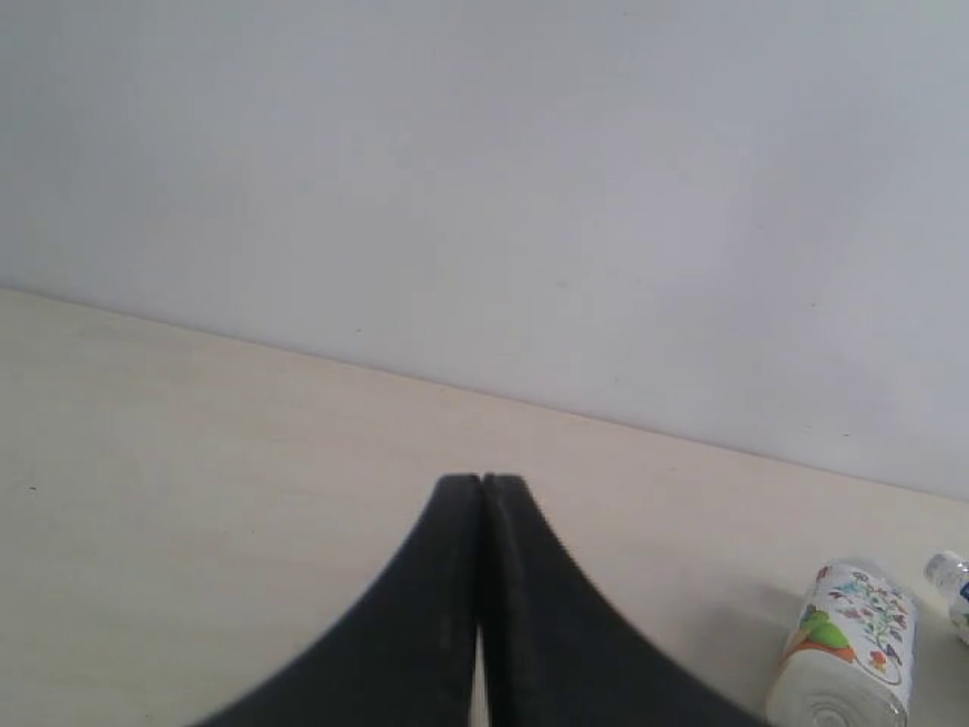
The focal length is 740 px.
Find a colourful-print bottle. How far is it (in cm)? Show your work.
Location: (848, 659)
Opposite edges: (790, 640), (915, 653)
Size in pixels = √((915 - 790)² + (653 - 640)²) = 126 px
Real size ≈ 7.1 cm
Depth = focal length · real size / size in pixels = 740 · 7.1 / 126 = 41.7 cm
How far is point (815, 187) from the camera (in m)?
0.628
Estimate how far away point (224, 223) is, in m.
0.630
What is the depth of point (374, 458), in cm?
54.9
